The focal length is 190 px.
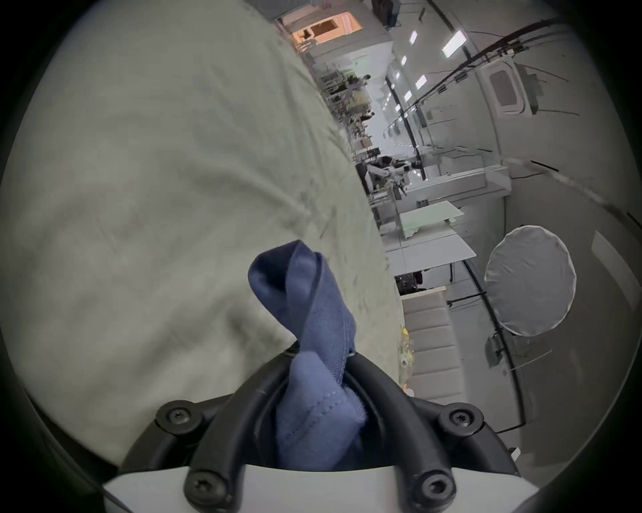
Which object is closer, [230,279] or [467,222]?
[230,279]

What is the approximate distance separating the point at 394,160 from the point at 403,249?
2.248m

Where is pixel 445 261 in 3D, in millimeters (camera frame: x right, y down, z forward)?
(2004, 60, 2649)

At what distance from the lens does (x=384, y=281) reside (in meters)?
0.804

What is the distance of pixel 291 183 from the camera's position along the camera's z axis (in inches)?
9.41

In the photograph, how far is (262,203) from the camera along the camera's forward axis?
6.96 inches

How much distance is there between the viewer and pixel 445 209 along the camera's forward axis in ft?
12.613

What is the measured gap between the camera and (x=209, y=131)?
122 mm

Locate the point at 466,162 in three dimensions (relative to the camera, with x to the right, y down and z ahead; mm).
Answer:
(5442, -3559, 5184)

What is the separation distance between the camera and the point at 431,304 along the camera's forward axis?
123.2 centimetres

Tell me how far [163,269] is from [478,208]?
7921 millimetres

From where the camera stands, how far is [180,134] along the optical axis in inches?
3.74

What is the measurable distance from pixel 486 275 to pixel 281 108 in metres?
1.778

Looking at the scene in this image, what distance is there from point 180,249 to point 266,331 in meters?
0.092

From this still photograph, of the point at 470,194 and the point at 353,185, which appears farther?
the point at 470,194

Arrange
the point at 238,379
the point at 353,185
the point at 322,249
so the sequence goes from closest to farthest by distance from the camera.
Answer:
the point at 238,379
the point at 322,249
the point at 353,185

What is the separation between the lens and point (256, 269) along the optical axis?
0.107 m
